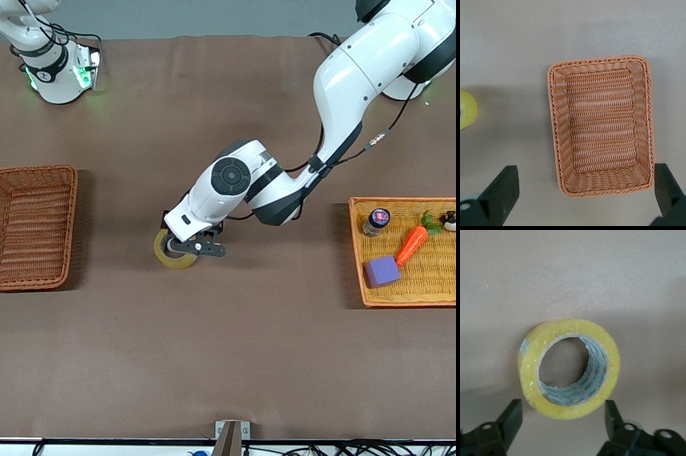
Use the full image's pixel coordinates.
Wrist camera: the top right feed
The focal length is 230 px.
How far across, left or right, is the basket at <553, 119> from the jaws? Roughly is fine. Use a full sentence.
To line the gripper up with the basket at <553, 119>, it needs to move 10 cm to the left.

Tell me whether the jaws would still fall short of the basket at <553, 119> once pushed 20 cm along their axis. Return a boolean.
true

